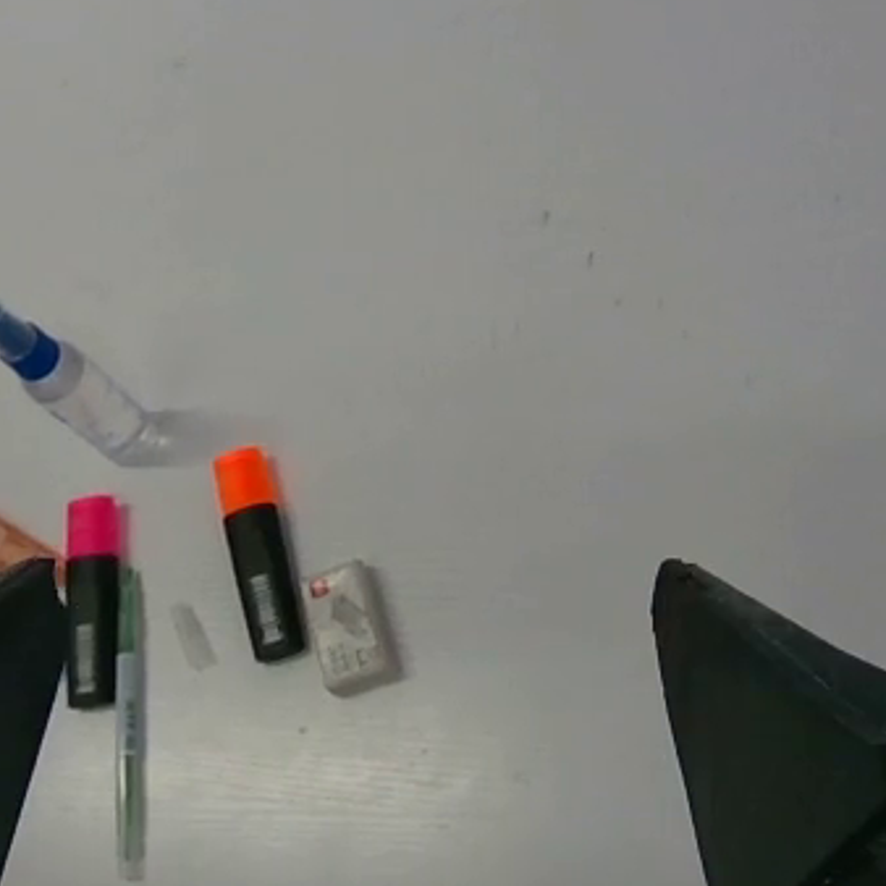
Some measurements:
My fingers vs the small blue-capped bottle: how far apart, left to right?
A) 15 centimeters to the left B) 15 centimeters to the right
A

sideways move needed to align with the green pen?
A) 12 centimeters to the right B) 12 centimeters to the left
B

Left or right of the gripper: the white eraser @ (352, 643)?
A) left B) right
A

What depth would a depth sensor at the camera report for the white eraser @ (352, 643)?
A) 28 centimeters B) 72 centimeters C) 45 centimeters
C

I'd like the distance from the camera to the small blue-capped bottle.
A) 47 centimeters B) 74 centimeters
A

How much farther forward along the gripper's axis is the green pen than the fingertips?
A) 34 centimeters B) 16 centimeters C) 23 centimeters D) 50 centimeters
B

